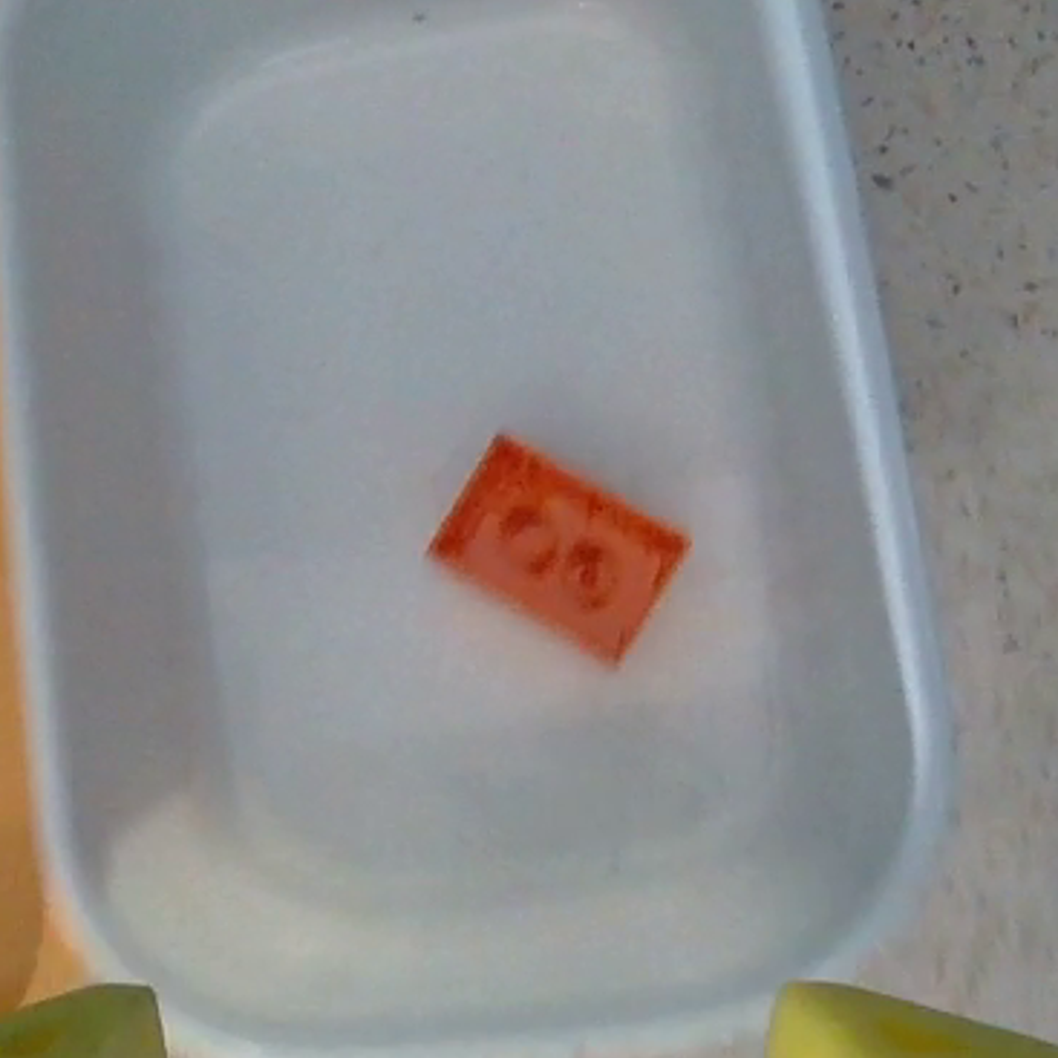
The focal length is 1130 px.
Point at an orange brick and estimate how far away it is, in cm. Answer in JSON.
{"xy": [534, 534], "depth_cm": 24.0}
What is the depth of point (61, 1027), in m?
0.081
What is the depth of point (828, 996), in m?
0.084
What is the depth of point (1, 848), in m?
0.280
